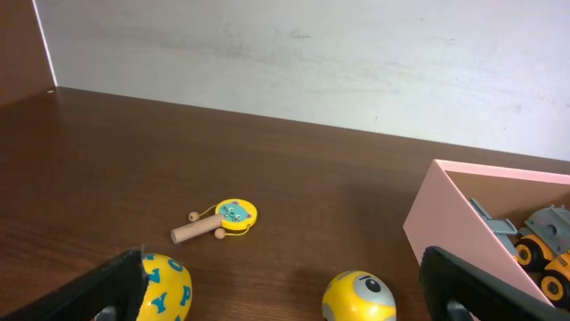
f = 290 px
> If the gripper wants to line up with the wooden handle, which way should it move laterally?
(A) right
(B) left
B
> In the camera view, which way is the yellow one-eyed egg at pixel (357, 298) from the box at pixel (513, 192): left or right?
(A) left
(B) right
A
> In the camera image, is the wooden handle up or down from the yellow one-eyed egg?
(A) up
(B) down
A
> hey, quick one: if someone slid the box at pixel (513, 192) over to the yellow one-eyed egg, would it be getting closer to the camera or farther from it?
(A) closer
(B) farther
A
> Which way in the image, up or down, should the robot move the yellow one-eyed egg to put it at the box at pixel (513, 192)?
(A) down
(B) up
B
